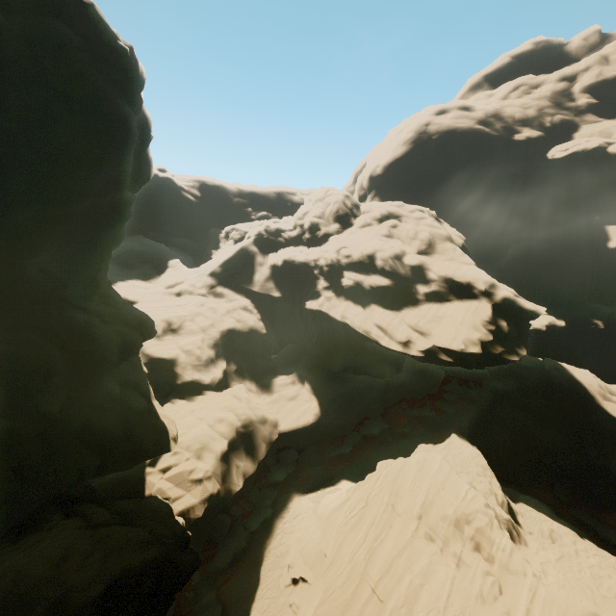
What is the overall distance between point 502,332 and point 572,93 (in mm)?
80010

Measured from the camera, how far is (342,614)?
46.8ft

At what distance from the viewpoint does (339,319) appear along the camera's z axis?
32.8 m

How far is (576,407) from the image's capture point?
28.8 meters

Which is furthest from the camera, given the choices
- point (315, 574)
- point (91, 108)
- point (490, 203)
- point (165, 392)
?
point (490, 203)

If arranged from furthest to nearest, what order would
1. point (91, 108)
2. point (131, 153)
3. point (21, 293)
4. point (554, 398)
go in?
point (554, 398), point (131, 153), point (91, 108), point (21, 293)

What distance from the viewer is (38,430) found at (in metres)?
11.7

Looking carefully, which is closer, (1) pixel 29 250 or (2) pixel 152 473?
(1) pixel 29 250

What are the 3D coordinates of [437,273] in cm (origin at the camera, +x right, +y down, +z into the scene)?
(1286, -339, 3059)

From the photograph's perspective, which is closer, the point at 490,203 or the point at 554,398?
the point at 554,398

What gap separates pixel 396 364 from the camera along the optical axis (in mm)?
35375

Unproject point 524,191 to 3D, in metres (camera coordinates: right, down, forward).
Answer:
(44.53, -24.10, 63.47)

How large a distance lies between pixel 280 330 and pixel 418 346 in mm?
19131

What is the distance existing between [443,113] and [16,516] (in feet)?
307

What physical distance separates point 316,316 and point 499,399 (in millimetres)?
21993

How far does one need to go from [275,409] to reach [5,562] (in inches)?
835

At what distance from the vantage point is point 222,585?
19.1 metres

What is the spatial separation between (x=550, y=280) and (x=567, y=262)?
196 inches

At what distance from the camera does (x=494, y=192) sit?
67000mm

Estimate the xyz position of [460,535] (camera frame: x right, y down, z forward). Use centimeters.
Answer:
(770, 1148, 1554)

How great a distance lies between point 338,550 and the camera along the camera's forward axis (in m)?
18.4

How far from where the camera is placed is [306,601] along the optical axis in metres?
18.3

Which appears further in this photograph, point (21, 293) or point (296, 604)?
point (296, 604)
